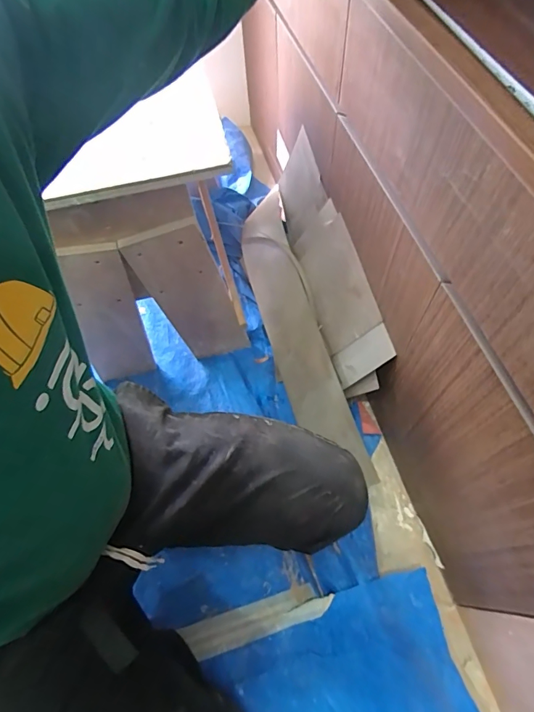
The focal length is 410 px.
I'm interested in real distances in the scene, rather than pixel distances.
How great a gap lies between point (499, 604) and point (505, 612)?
14 mm

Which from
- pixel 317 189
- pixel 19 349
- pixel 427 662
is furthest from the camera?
pixel 317 189

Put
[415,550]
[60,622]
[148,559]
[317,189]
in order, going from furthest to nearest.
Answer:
[317,189] > [415,550] > [148,559] > [60,622]

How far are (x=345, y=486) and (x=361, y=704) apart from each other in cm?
36.0

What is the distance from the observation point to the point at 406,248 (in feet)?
1.941

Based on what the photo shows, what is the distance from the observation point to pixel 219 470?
555mm

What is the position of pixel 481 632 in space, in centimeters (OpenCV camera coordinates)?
(35.6, 45.7, 67.5)

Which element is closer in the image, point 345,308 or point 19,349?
point 19,349

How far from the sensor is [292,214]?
3.408 ft

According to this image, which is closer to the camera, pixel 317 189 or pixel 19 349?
pixel 19 349

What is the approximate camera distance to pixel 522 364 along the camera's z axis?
1.349 feet

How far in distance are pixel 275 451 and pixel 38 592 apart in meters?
0.321

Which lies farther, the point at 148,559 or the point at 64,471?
the point at 148,559

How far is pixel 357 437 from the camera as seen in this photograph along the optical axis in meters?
0.805

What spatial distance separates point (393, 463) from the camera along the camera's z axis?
0.884 metres

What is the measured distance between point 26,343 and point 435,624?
805 millimetres

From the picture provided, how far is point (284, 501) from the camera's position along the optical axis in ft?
1.889

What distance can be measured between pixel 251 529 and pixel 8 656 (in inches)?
11.53

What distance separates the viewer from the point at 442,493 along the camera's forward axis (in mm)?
705

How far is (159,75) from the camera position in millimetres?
354

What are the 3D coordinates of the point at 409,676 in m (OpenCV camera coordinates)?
(0.227, 0.509, 0.648)

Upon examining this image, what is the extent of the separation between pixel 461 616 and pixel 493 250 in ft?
2.211

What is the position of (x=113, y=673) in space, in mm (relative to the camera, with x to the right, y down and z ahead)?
(-141, 291, 374)
